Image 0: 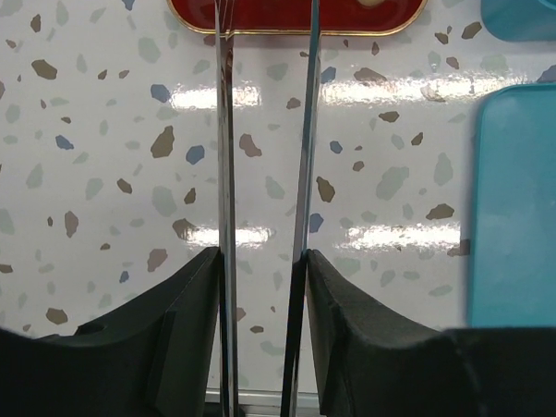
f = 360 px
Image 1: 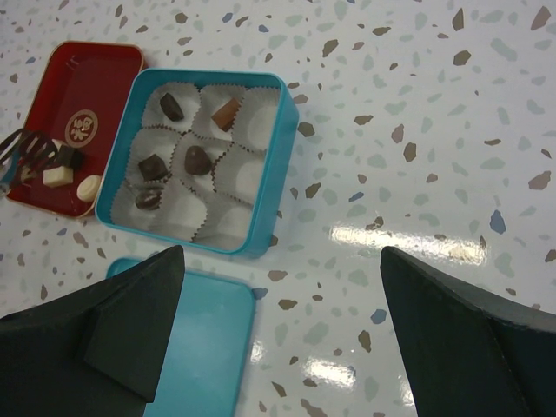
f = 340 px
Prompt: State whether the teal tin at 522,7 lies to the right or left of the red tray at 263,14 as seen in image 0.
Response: right

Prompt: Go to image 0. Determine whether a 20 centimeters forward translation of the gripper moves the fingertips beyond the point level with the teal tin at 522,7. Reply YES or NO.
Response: YES

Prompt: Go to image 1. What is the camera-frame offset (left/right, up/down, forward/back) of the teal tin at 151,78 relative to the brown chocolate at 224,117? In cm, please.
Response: 8.7 centimeters left, then 4.7 centimeters up, then 0.6 centimeters forward

